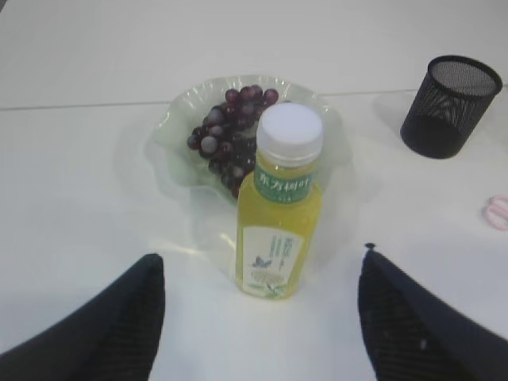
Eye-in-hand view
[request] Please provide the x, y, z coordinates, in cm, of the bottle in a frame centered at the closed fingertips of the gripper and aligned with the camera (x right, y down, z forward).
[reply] (1.5, -1.8, 14.1)
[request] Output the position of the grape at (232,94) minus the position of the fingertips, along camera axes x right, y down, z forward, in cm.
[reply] (-2.8, -12.9, 34.0)
